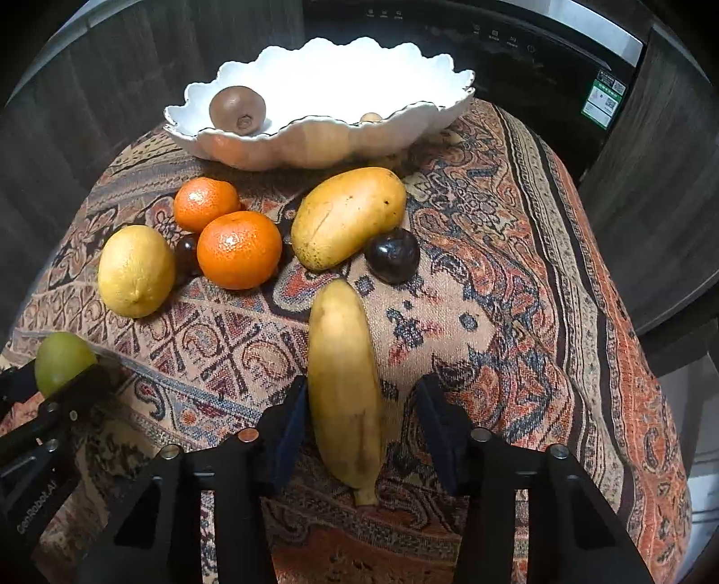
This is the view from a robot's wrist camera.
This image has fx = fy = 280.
Putting the brown kiwi and the mango in a lunchbox without changing their sideways order in the image, on which side does the mango end up: left or right?
(A) right
(B) left
=> (A)
From the camera's spot, on which side of the brown kiwi should I tell someone to look for the mango, right or left?
(A) right
(B) left
=> (A)
